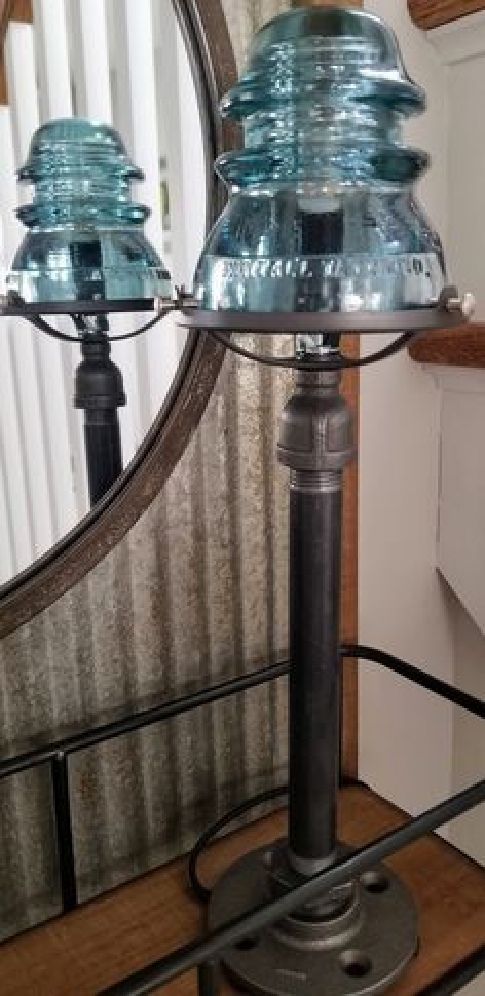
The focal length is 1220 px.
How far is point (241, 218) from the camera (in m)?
0.430
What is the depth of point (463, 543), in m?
0.664
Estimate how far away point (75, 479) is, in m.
0.566
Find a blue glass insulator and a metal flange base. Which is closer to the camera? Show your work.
Blue glass insulator: at (321, 177), depth ≈ 42.2 cm
Metal flange base: at (319, 943), depth ≈ 49.6 cm
Compare the depths: 42.2 < 49.6
Closer: blue glass insulator
